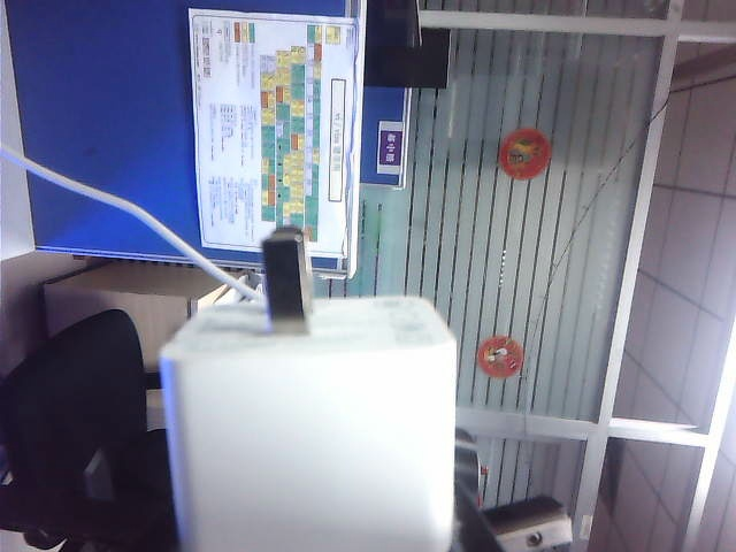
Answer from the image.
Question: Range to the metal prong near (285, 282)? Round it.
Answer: About 0.1 m

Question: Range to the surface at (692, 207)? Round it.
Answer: About 2.4 m

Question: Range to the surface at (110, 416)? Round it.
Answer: About 1.2 m

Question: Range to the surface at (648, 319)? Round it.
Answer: About 2.6 m

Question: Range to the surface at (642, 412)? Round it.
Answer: About 2.5 m

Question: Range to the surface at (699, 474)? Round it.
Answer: About 1.7 m

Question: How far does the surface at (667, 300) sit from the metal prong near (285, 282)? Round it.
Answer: About 2.7 m

